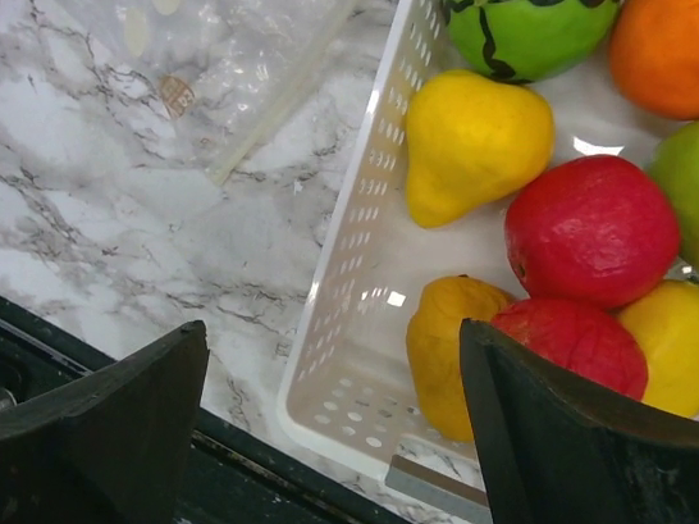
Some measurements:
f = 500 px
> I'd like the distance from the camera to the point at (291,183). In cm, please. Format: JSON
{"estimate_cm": 32.8}
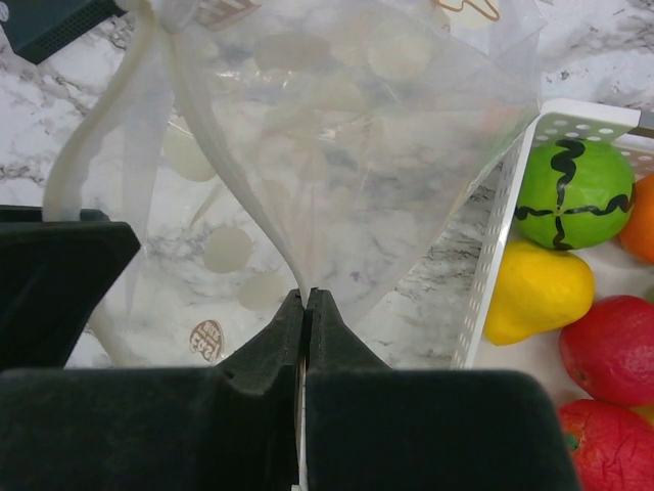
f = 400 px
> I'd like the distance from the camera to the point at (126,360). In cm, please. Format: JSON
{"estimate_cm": 39.2}
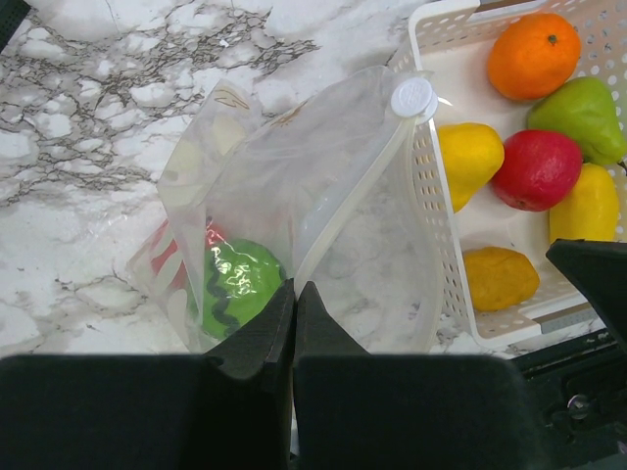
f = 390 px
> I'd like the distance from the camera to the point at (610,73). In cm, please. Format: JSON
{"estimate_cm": 36.2}
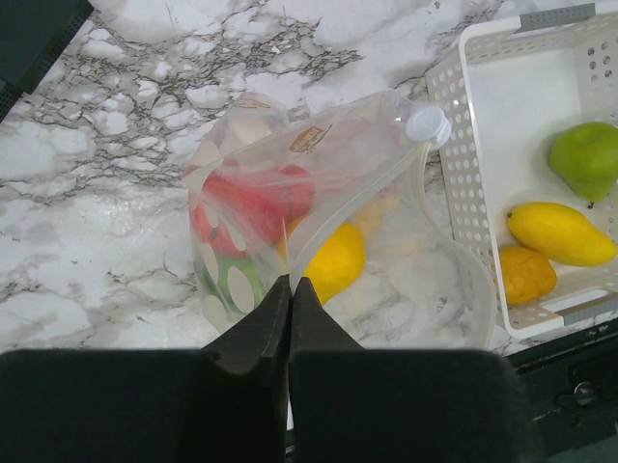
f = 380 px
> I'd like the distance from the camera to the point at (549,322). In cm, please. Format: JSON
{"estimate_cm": 37.2}
